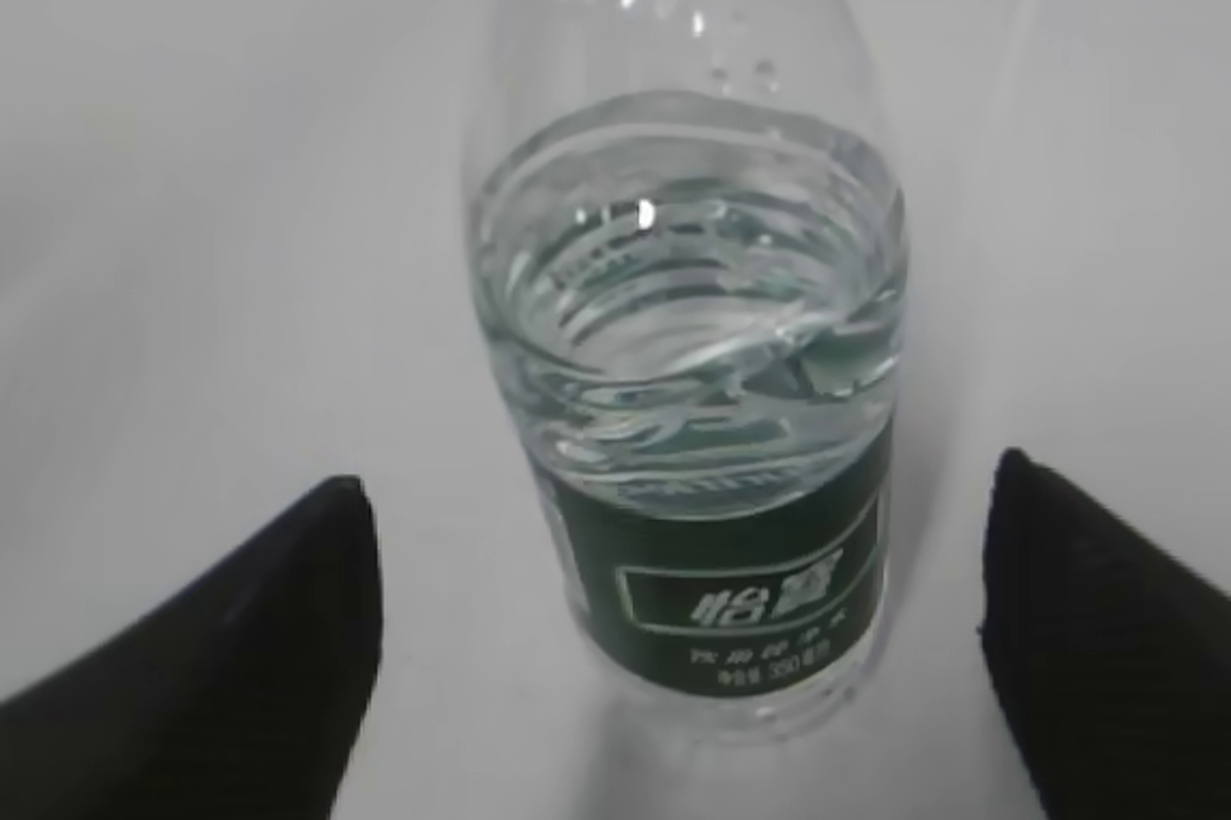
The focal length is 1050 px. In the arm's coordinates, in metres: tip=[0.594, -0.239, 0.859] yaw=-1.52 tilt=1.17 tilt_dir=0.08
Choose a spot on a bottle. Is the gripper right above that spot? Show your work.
Bottle: pixel (674, 473)
Spot straight below the gripper: (705, 805)
Error right in the image ≈ -0.001 m
Error up in the image ≈ 0.013 m
Image right, in the arm's axes = (cos(yaw), sin(yaw)) = (cos(-1.52), sin(-1.52)) = (0.051, -0.999)
Image up, in the arm's axes = (-sin(yaw), cos(yaw)) = (0.999, 0.051)
Move = error right × image right + error up × image up = -0.001 × (0.051, -0.999) + 0.013 × (0.999, 0.051) = (0.013, 0.002) m
New position = tip + move = (0.594, -0.239) + (0.013, 0.002) = (0.607, -0.237) m
Length of the move = √(0.013² + 0.002²) = 0.013 m
Lined up (within 0.02 m)? 0.013 < 0.02, so yes
